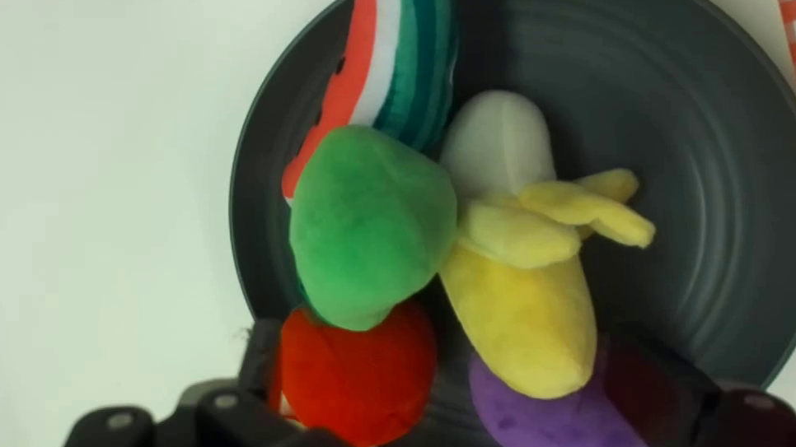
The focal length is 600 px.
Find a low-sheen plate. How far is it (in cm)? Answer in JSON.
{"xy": [709, 105], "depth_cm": 23.5}
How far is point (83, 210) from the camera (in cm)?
40.6
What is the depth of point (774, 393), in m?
0.267
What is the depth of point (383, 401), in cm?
27.9
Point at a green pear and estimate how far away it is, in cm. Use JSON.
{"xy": [372, 225], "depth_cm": 20.3}
